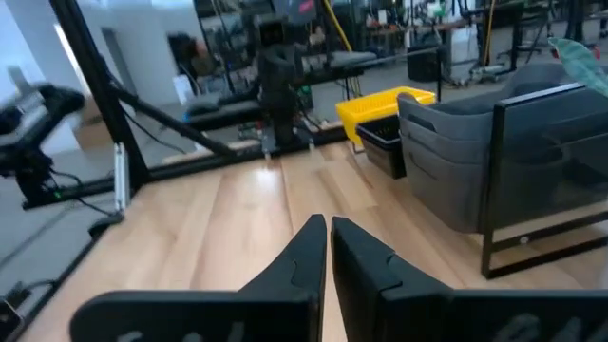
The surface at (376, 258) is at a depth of 7.2 centimeters.
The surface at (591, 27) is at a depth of 358.0 centimeters.
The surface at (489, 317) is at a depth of 3.6 centimeters.
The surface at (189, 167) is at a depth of 74.7 centimeters.
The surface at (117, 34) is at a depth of 398.2 centimeters.
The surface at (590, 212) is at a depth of 30.3 centimeters.
